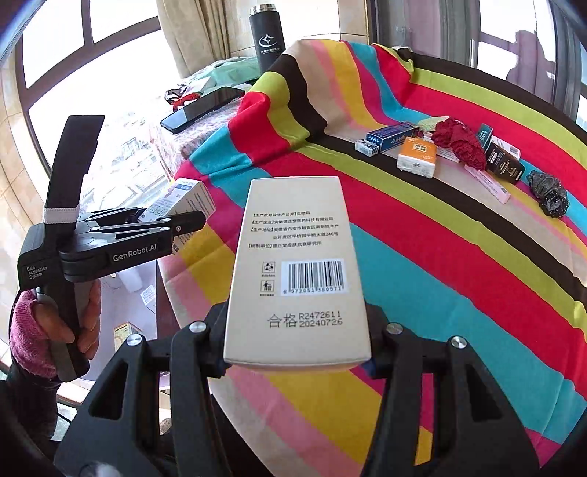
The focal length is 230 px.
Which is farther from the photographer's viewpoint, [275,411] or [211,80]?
[211,80]

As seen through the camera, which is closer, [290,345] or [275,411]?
[290,345]

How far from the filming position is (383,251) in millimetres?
191

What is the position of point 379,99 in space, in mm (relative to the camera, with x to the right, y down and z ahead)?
(174, -274, 400)

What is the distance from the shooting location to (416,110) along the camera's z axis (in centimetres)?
41.1

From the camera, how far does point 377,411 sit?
102 millimetres

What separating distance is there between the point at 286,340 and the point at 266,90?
29.0cm

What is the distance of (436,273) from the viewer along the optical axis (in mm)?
167

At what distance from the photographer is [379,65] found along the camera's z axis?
1.220 ft

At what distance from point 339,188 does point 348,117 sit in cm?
34.9

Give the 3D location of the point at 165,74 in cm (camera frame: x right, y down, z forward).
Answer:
(-61.9, -72.3, 74.2)

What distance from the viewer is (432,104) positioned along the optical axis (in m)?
0.375

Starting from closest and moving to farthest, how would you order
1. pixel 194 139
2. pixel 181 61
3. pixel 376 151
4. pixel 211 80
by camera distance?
pixel 194 139 < pixel 376 151 < pixel 211 80 < pixel 181 61

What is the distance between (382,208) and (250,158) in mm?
187

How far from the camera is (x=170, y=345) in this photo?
0.225 feet

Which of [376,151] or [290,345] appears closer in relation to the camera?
[290,345]

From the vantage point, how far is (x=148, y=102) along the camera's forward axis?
0.849 meters

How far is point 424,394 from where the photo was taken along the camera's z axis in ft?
0.333

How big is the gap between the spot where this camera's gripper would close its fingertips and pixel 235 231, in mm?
123

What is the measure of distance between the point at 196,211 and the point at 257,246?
0.132 meters

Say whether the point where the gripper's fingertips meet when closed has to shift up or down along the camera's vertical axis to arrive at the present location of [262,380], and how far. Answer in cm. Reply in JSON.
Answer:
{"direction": "down", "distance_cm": 6.6}

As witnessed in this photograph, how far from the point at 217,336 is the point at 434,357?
8.2 cm

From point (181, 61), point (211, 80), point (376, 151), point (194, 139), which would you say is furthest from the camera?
point (181, 61)

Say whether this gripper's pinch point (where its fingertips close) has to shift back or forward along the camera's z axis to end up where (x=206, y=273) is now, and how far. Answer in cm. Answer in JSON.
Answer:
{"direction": "forward", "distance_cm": 6.5}

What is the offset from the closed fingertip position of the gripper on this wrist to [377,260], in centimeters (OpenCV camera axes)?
(6.9, -0.9, 5.6)

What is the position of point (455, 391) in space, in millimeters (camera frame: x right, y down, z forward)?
(48, 49, 42)

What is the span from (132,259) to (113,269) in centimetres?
1.5
